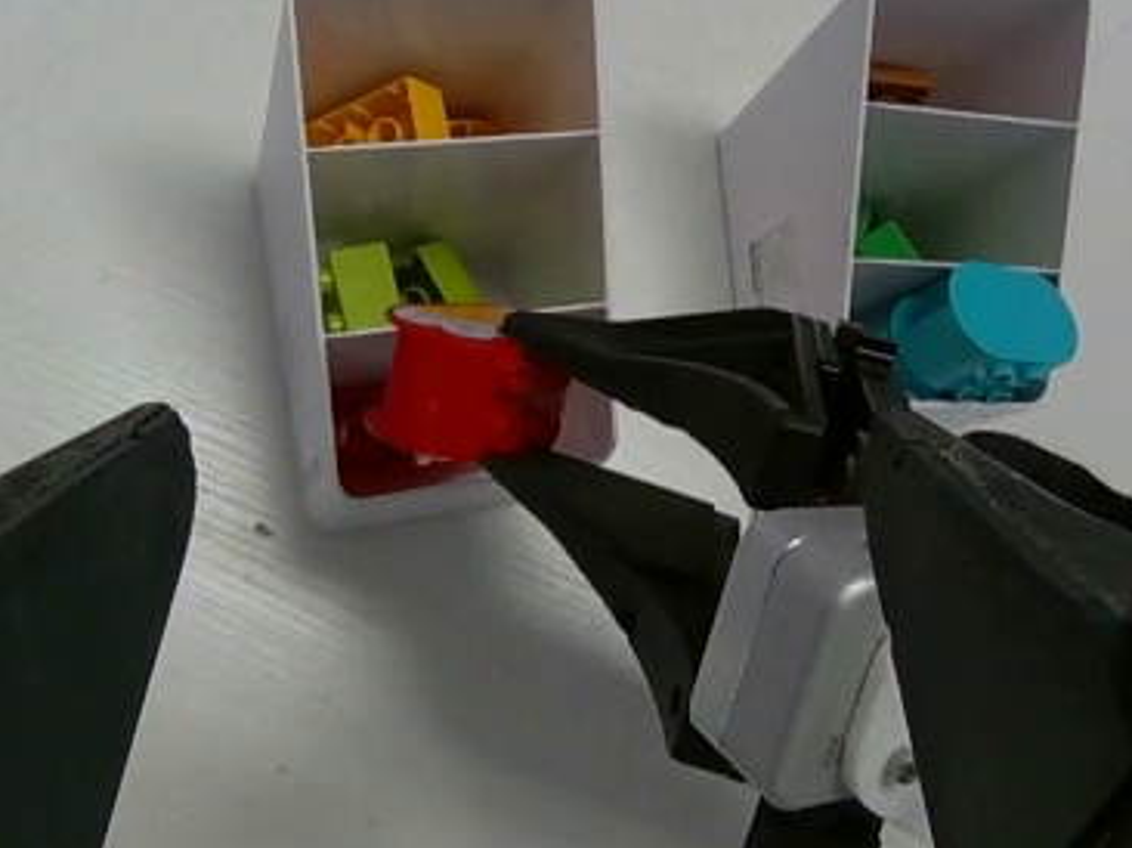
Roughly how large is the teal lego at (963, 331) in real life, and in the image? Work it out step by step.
True span: about 7.1 cm
Edge pixels: (883, 331), (1077, 331)
Span in the image = 1077 - 883 = 194 px
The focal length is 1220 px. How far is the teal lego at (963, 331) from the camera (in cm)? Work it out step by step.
Depth = focal length * true span / span in the image = 1220 * 7.1 / 194 = 44.6 cm
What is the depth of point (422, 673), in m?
0.426
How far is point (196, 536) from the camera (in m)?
0.417
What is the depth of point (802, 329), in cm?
30.8
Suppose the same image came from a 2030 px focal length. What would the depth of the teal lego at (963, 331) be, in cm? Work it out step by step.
Depth = focal length * true span / span in the image = 2030 * 7.1 / 194 = 74.3 cm
